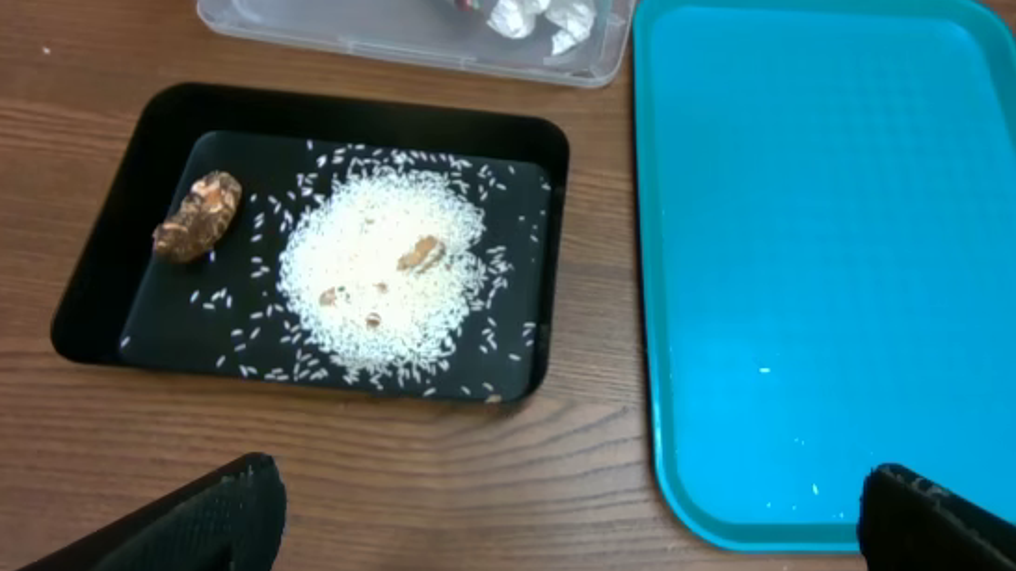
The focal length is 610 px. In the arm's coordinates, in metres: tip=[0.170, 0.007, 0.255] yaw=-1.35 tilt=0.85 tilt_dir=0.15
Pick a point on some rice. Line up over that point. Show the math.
Rice: at (378, 268)
Going straight down, the gripper lands at: (536, 512)
Offset right in the image ≈ -0.102 m
Offset up in the image ≈ 0.142 m
Image right, in the arm's axes = (cos(yaw), sin(yaw)) = (cos(-1.35), sin(-1.35)) = (0.219, -0.976)
Image up, in the arm's axes = (-sin(yaw), cos(yaw)) = (0.976, 0.219)
Move = offset right × image right + offset up × image up = -0.102 × (0.219, -0.976) + 0.142 × (0.976, 0.219) = (0.116, 0.131) m
New position = tip + move = (0.170, 0.007) + (0.116, 0.131) = (0.286, 0.138) m
Length of the move = √(0.116² + 0.131²) = 0.175 m
Lined up before moving (within 0.02 m)? 0.175 ≥ 0.02, so no
